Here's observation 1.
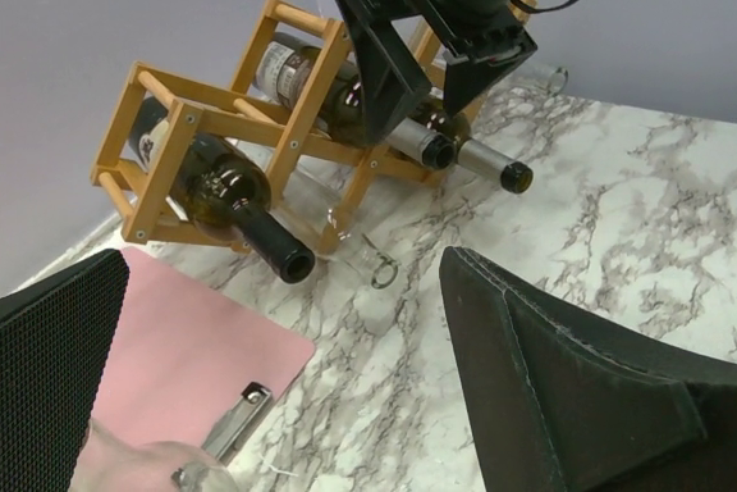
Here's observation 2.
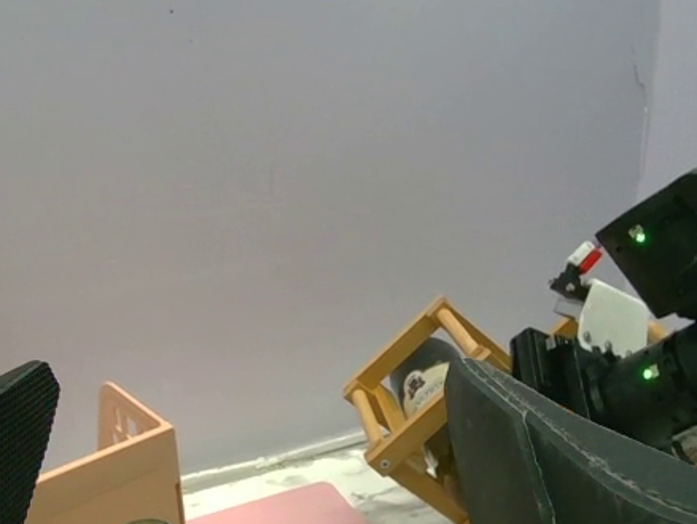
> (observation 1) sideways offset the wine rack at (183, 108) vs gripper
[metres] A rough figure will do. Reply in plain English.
The left/right gap between the gripper fingers and the wine rack at (183, 108) measures 0.09 m to the left.
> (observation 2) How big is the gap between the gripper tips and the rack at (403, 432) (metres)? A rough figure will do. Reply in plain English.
Measured from the fingertips, the rack at (403, 432) is 0.38 m away.
